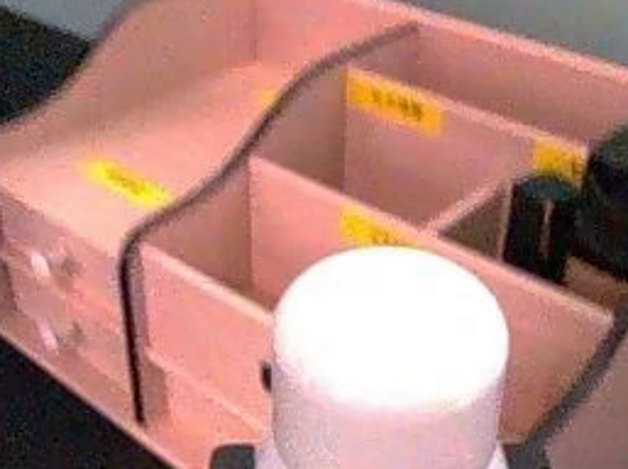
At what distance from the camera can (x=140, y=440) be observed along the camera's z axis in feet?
1.303

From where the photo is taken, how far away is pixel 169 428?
395 mm

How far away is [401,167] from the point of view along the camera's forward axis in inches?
16.09

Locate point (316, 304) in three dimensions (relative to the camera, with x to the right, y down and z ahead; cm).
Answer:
(0.0, 0.9, 13.4)

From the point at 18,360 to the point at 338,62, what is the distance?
197 mm

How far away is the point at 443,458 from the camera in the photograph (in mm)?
130

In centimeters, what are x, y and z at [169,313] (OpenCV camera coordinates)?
(-5.3, 2.9, 35.8)

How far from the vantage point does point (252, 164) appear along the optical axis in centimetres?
38.0

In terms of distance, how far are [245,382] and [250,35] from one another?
0.235 metres

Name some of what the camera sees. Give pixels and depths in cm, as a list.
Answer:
- white-capped bottle [387, 374]: 12.5 cm

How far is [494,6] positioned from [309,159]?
0.582 ft

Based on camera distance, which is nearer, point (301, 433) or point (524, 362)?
point (301, 433)

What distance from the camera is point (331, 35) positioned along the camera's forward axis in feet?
1.570

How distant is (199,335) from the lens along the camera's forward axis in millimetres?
350

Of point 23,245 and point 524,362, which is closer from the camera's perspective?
point 524,362

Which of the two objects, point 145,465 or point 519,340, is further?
point 145,465

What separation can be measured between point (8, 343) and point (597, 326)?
0.906 ft

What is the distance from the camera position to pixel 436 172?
1.302ft
